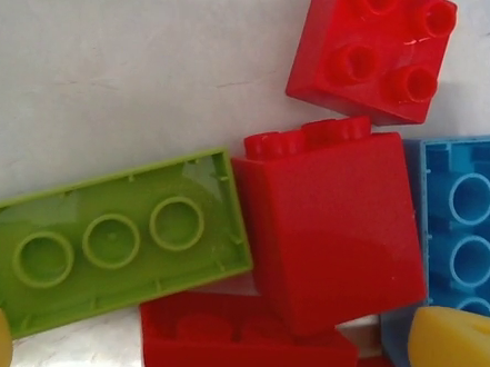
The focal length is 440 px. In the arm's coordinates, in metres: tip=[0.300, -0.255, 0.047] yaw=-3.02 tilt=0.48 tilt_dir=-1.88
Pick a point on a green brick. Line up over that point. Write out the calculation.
Green brick: pixel (68, 254)
Spot straight below the gripper: (209, 331)
Offset right in the picture ≈ -0.029 m
Offset up in the picture ≈ 0.015 m
Picture right, in the arm's axes = (cos(yaw), sin(yaw)) = (cos(-3.02), sin(-3.02)) = (-0.993, -0.121)
Picture up, in the arm's axes = (-sin(yaw), cos(yaw)) = (0.121, -0.993)
Move = offset right * picture right + offset up * picture up = -0.029 * (-0.993, -0.121) + 0.015 * (0.121, -0.993) = (0.031, -0.011) m
Target = tip + move = (0.300, -0.255) + (0.031, -0.011) = (0.331, -0.266) m
Distance to move = sqrt(0.031^2 + (-0.011)^2) = 0.033 m
Lined up already (within 0.02 m)? 0.033 >= 0.02, so no
